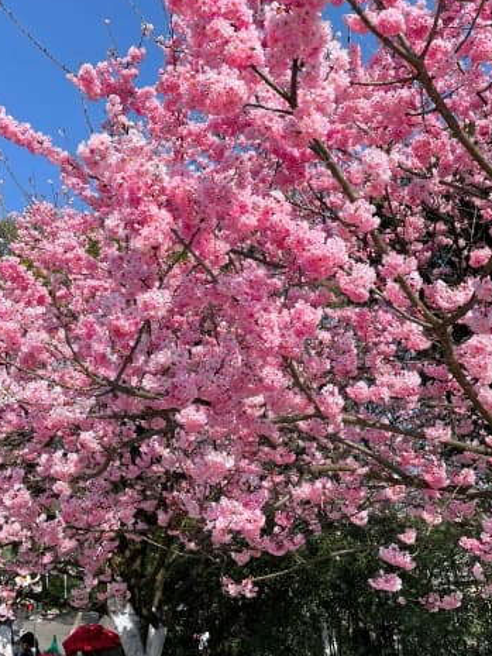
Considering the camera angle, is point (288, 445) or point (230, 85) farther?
point (288, 445)

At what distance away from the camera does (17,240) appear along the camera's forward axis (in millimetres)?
11698

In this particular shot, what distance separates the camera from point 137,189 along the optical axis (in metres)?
3.24

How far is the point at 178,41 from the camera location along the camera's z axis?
6054mm

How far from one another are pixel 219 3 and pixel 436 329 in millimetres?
1806

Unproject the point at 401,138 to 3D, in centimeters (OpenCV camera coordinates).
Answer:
(109, -133, 480)

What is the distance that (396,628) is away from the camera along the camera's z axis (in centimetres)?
1026

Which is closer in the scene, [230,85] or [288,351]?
[230,85]

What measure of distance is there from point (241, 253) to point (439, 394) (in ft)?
9.77

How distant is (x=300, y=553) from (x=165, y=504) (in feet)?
9.69

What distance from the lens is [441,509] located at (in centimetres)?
640

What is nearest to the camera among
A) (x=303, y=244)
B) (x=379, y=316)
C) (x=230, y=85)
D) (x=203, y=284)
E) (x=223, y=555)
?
(x=230, y=85)

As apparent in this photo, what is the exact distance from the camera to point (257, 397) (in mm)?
3912

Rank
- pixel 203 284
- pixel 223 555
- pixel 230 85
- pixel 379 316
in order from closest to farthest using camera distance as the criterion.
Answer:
pixel 230 85 → pixel 203 284 → pixel 379 316 → pixel 223 555

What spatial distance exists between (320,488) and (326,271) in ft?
10.5

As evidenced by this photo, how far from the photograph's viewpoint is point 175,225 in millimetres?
3517

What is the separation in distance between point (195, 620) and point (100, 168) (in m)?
10.4

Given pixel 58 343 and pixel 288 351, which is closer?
pixel 288 351

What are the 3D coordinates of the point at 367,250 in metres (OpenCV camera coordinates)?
(1.05, -0.67, 5.97)

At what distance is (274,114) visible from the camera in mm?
3348

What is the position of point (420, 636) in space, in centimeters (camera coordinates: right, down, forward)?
(237, 418, 966)

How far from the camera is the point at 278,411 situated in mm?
4100

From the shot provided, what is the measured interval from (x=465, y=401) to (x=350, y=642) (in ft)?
22.6
